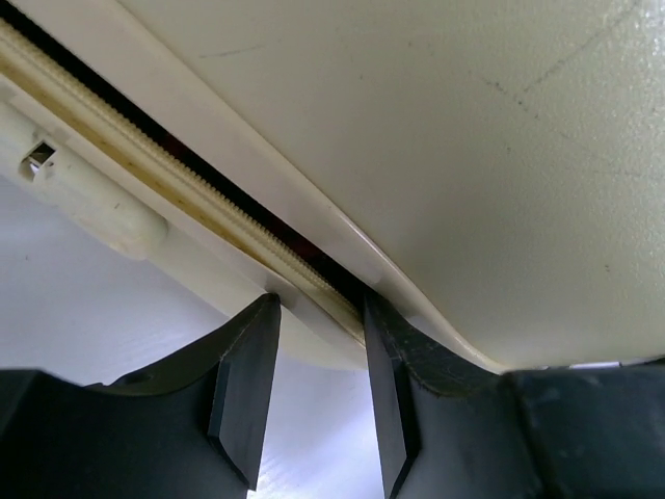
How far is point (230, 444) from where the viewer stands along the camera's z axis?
8.1 cm

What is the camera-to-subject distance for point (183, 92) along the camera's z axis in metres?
0.108

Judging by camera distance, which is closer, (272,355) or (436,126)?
(436,126)

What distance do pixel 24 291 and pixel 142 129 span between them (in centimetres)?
10.8

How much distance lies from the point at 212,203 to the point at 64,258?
104 millimetres

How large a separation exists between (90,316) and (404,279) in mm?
148

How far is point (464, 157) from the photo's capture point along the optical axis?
0.338ft

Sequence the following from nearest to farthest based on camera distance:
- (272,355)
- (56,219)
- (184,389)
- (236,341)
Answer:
(184,389), (236,341), (272,355), (56,219)

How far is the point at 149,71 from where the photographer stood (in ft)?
0.343

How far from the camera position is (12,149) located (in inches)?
4.77

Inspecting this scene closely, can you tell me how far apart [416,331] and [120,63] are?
0.337 ft

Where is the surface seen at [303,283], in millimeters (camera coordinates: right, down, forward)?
(-11, 10, 144)

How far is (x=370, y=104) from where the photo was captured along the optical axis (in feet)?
0.324

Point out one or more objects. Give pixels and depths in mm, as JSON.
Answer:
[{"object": "cream side handle", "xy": [94, 198], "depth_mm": 130}, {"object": "zipper teeth", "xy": [217, 197], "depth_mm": 129}]

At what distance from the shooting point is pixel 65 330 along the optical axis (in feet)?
0.594

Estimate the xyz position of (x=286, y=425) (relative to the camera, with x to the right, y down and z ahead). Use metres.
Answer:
(-0.029, 0.103, 0.243)

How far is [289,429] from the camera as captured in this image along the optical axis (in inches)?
9.62

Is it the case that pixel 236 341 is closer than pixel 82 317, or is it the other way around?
pixel 236 341
